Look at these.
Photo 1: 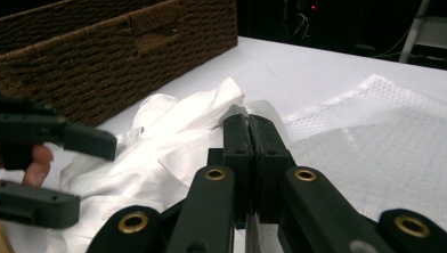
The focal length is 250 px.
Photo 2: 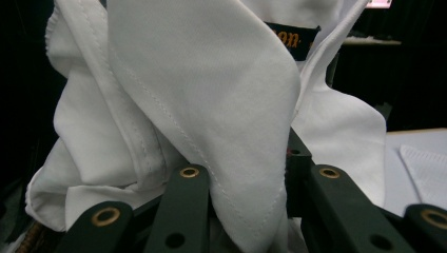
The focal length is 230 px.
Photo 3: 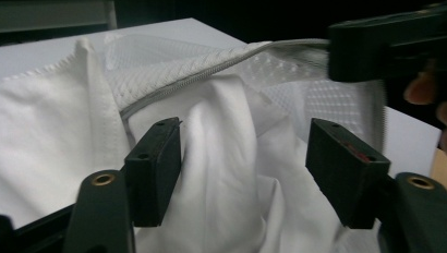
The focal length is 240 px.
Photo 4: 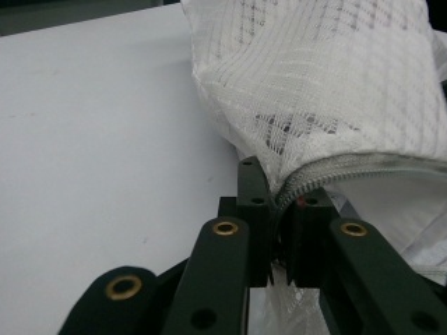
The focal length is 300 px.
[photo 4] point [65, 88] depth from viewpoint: 0.268 meters
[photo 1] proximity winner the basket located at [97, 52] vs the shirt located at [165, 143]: the shirt
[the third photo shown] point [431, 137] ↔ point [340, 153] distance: 0.342 meters
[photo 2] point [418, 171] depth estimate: 0.416 meters
